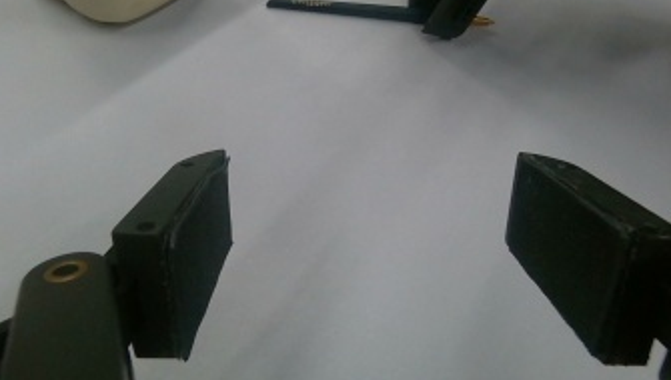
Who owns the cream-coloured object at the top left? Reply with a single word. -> Unknown
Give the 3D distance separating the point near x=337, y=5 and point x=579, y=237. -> 0.222 meters
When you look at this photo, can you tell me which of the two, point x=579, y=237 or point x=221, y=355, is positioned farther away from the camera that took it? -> Point x=221, y=355
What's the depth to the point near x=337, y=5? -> 0.261 meters
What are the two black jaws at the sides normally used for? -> They are used to grip and hold objects by closing around them.
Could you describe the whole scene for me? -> Two black gripper jaws stand open on either side of the view, above a plain whitish surface with soft shadows. At the top edge there is a long dark object with a gold-coloured tip near it, and part of a rounded cream object shows in the top left corner. The area between the jaws is empty.
